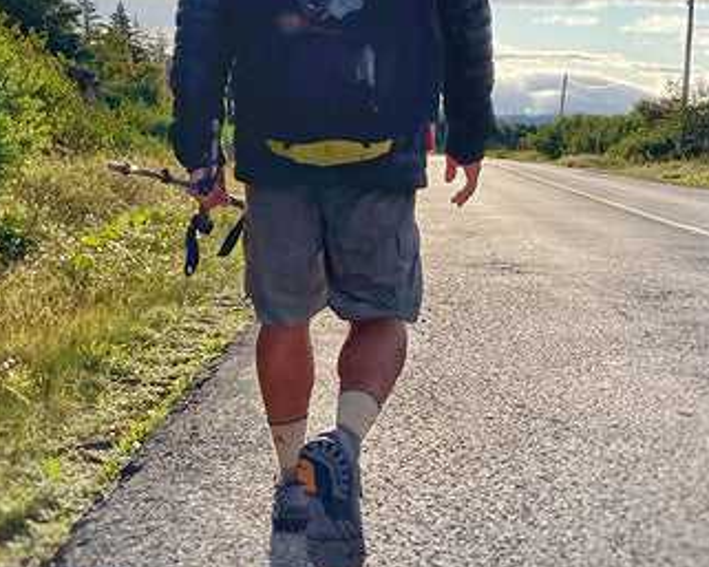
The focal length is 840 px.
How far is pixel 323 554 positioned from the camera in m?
2.21

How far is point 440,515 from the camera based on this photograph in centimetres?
266

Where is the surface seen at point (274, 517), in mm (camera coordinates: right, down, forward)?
(-238, 687, 2549)

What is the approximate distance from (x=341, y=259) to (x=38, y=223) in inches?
244

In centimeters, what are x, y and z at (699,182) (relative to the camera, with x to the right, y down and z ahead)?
(90, -27, 219)

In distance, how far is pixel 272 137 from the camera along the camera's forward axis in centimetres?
225

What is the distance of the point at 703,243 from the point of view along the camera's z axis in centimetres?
592

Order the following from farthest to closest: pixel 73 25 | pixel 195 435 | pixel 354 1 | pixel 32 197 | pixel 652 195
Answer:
1. pixel 73 25
2. pixel 652 195
3. pixel 32 197
4. pixel 195 435
5. pixel 354 1

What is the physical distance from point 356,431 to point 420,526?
0.41 metres

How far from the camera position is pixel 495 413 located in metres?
3.57

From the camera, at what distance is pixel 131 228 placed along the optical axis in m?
7.91

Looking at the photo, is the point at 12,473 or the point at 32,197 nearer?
the point at 12,473

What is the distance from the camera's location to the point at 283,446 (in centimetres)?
255

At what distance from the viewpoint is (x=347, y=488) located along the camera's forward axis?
2214mm

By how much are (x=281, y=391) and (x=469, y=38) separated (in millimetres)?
1181

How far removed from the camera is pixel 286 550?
2470 millimetres

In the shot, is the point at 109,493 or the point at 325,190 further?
the point at 109,493

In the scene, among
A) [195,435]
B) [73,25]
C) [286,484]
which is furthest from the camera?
[73,25]

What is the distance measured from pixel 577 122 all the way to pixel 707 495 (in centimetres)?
6960

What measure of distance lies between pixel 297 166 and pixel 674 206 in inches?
358

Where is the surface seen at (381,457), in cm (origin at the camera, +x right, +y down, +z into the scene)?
(9, 63, 312)

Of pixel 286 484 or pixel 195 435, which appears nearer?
pixel 286 484

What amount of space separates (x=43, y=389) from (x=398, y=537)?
1.91 meters
